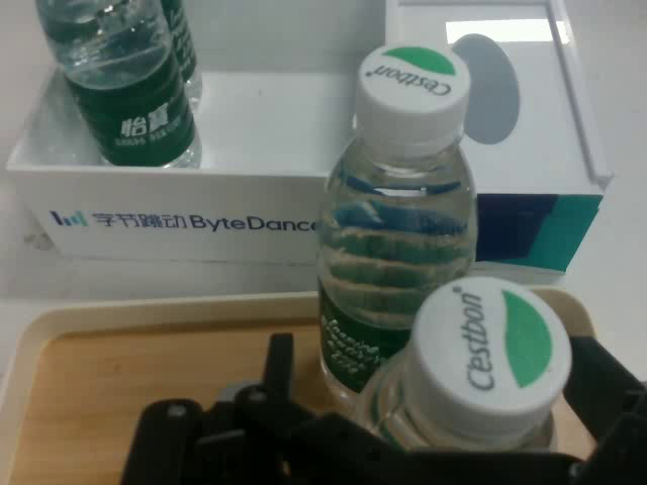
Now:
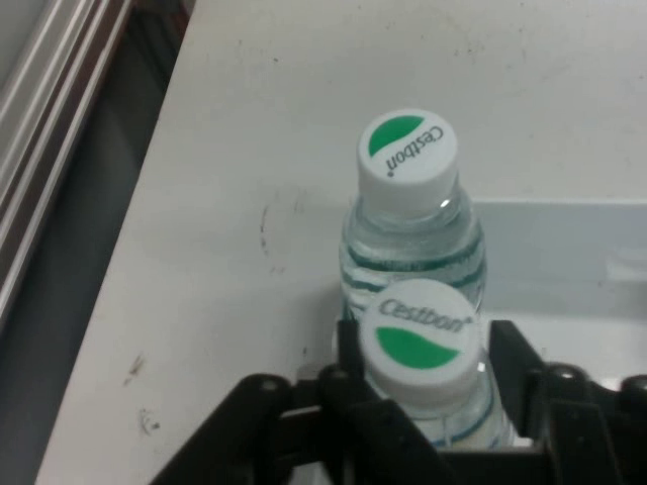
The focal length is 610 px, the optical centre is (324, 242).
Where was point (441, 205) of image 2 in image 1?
moved
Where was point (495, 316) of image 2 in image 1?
[224, 75]
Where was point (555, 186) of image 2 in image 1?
out of view
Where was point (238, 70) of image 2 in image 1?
out of view
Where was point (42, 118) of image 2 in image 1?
out of view
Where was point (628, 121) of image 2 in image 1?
out of view
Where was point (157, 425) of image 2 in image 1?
out of view
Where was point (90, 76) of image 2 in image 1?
out of view
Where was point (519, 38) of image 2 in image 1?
out of view
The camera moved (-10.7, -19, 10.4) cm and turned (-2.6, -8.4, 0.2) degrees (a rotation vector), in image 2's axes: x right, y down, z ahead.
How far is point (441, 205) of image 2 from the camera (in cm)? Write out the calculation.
In image 1: it moved, so can't triangulate
Estimated depth ≈ 20.2 cm
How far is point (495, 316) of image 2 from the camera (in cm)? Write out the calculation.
In image 1: (224, 75)
Lens distortion: small
With the camera's turn undone = (224, 75) rotated by (2.6, 8.4, -0.2) degrees = (313, 47)
Parallax in y = 47 - 316 = -269 px
Pixels from centre = 47 - 242 = -195 px
Depth = (focal length × move down - pixels from centre × move ahead) / parallax = (610 × (-19) - (-195) × 10.4) / (-269) = (-11590 - (-2028)) / (-269) = -9562 / (-269) = 35.5 cm
